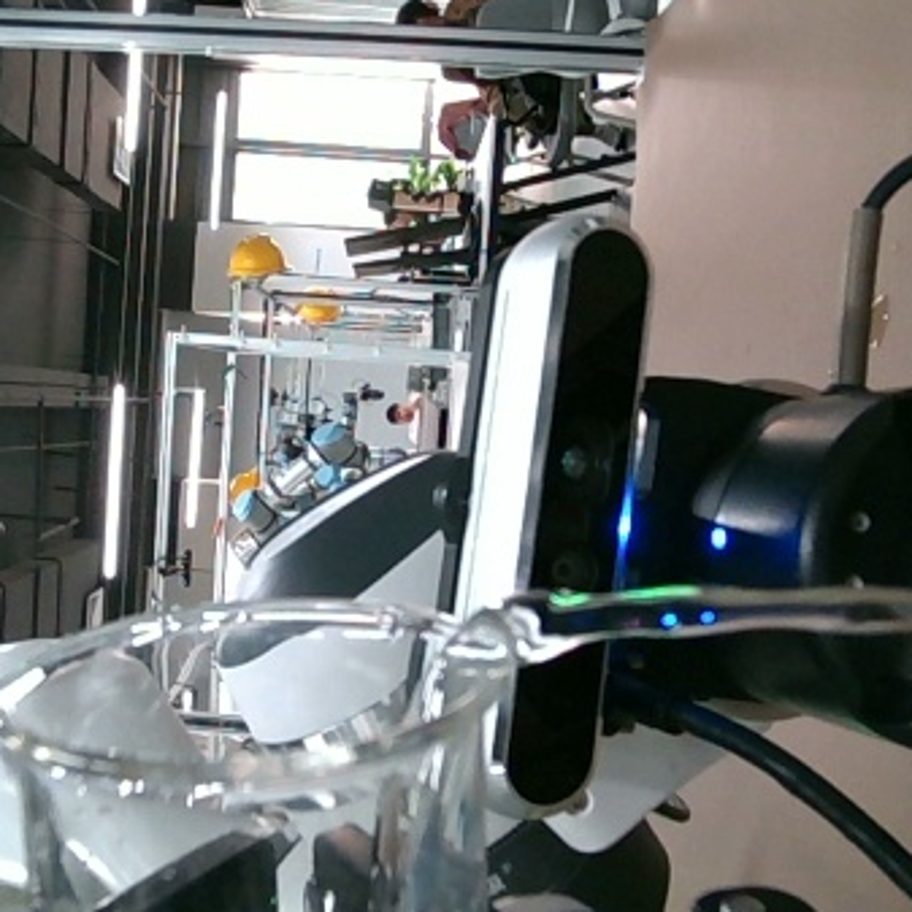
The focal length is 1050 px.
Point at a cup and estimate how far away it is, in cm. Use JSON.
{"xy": [263, 899], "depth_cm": 10.7}
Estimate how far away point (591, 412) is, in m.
0.219
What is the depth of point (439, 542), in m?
0.296
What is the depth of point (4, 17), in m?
1.353
